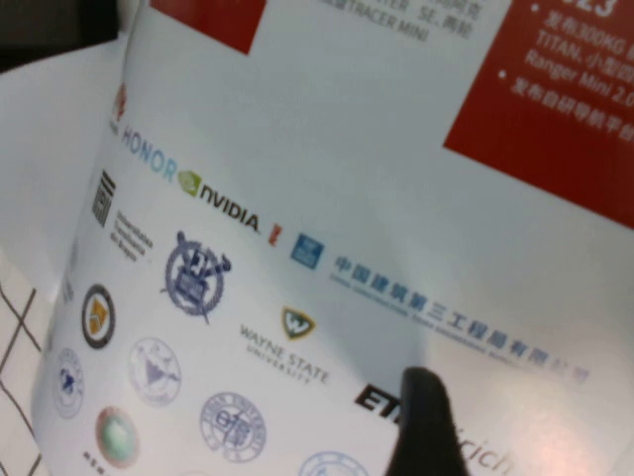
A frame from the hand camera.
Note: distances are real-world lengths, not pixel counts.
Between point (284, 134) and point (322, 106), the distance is 1.0 centimetres.
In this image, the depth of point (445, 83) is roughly 11.2 centimetres.
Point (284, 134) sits 12.4 centimetres from the camera.
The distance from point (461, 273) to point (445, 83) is 3.6 centimetres.
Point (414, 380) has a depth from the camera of 10.8 centimetres.
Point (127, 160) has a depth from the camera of 14.8 centimetres.
